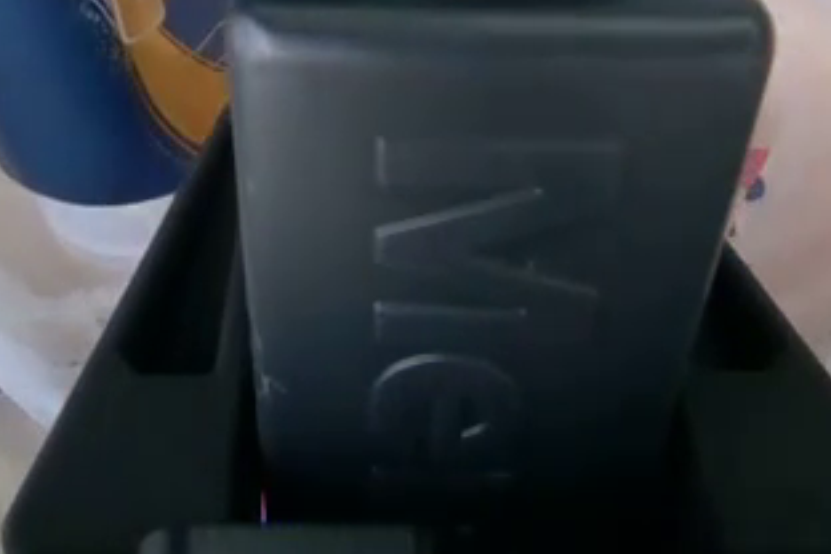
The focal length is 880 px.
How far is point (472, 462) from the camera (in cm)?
7.1
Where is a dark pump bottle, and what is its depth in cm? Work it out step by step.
Pixel: (502, 25)
Edge pixels: (235, 94), (760, 94)
Span in the image = 760 - 235 = 525 px
Actual span: about 3.2 cm
Distance = focal length * actual span / span in the image = 880 * 3.2 / 525 = 5.4 cm
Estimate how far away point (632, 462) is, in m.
0.072
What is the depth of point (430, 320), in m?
0.063
